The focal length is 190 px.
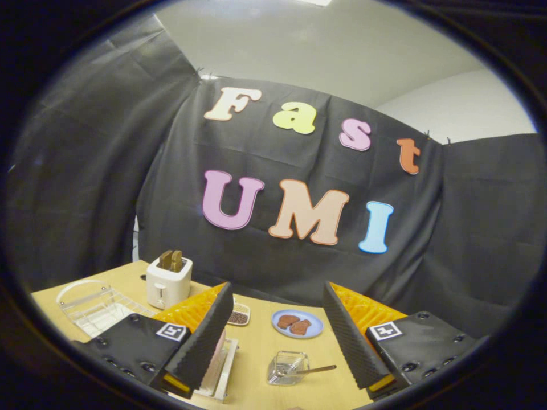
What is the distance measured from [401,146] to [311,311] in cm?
117.7

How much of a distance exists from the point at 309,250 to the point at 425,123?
67.22 inches

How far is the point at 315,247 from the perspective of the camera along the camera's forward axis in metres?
0.86

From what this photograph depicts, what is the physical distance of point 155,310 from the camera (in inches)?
17.46

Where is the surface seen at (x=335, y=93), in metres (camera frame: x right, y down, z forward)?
(0.790, -1.722, 1.955)

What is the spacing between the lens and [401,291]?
80.3 cm

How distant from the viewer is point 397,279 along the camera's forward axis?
0.82 metres

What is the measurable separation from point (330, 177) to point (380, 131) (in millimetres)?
513

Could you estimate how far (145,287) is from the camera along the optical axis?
556 millimetres

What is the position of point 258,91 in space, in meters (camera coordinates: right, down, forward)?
(-0.100, -0.808, 0.957)

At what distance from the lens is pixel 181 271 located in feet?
1.74

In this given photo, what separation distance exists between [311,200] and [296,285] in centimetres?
49.2

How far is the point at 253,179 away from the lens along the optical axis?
0.90m

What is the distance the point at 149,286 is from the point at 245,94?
121.1 centimetres

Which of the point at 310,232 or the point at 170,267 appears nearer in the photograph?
the point at 170,267

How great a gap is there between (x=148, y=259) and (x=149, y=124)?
34.96 inches

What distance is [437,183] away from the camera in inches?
32.74

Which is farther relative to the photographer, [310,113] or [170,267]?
[310,113]

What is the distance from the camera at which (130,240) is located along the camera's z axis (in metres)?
0.83

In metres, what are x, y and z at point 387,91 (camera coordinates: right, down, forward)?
(1.475, -1.767, 1.664)
